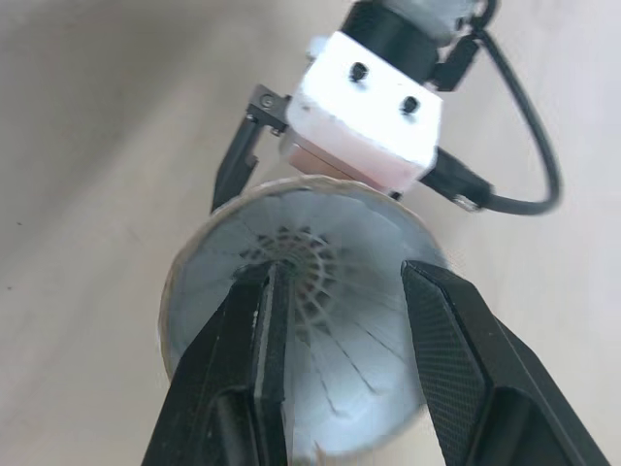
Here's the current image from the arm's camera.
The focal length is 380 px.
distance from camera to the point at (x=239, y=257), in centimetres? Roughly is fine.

It's roughly 11 cm from the lens.

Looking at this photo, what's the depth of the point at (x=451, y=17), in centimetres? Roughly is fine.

Its depth is about 15 cm.

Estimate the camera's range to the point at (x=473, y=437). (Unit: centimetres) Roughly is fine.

About 6 cm.

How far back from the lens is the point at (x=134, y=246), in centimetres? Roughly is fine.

Estimated at 20 cm.

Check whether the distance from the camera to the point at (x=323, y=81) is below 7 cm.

No.

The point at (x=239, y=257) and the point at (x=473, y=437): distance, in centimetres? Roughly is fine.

The distance is about 7 cm.

